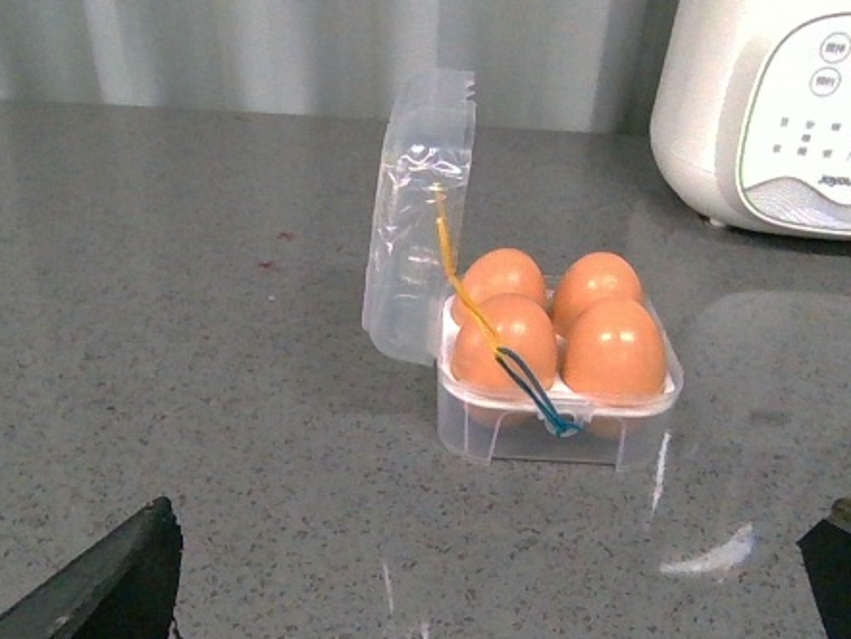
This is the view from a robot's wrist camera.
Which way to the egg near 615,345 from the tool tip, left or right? Right for the egg near 615,345.
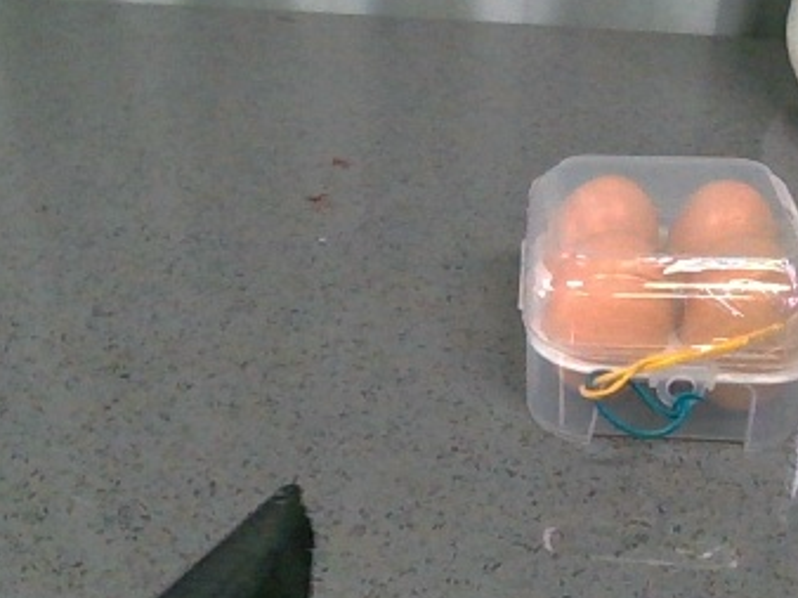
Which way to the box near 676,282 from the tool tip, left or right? Right for the box near 676,282.
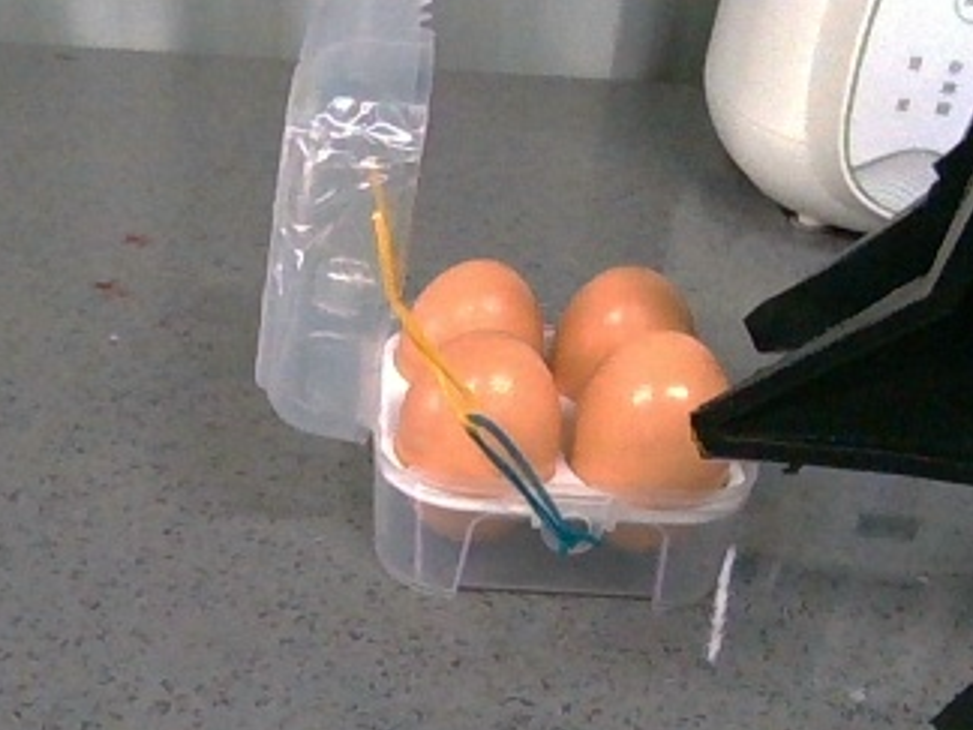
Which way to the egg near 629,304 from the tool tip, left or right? Right for the egg near 629,304.
